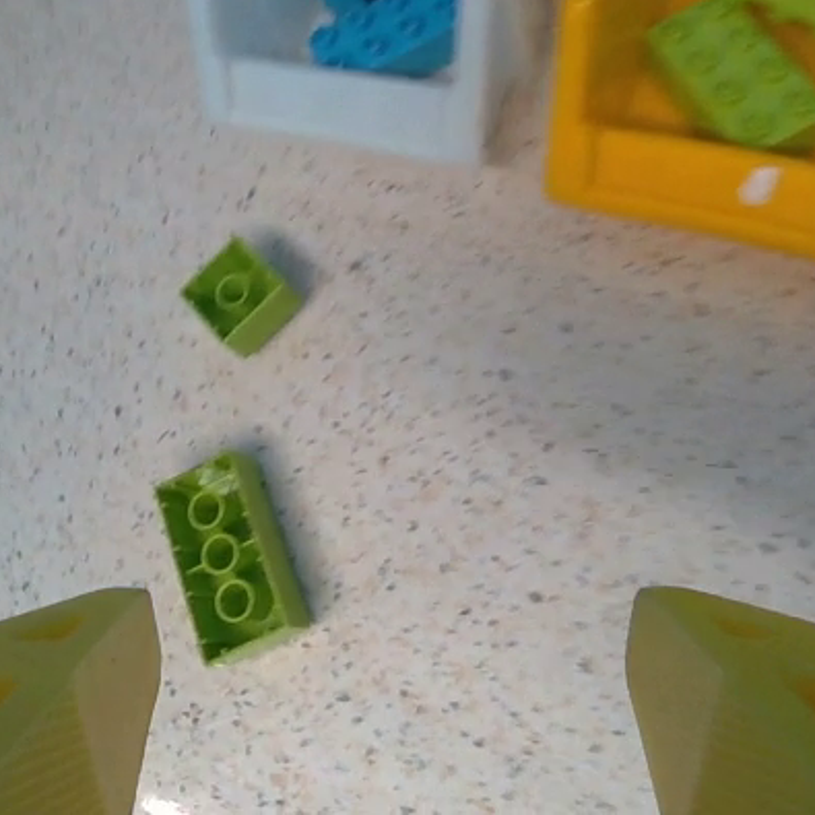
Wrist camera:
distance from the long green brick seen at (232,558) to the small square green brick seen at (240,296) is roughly 0.097 m
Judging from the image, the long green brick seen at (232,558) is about 0.063 m long.
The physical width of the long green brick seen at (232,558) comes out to 0.037 m.
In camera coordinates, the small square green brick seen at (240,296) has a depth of 0.310 m.
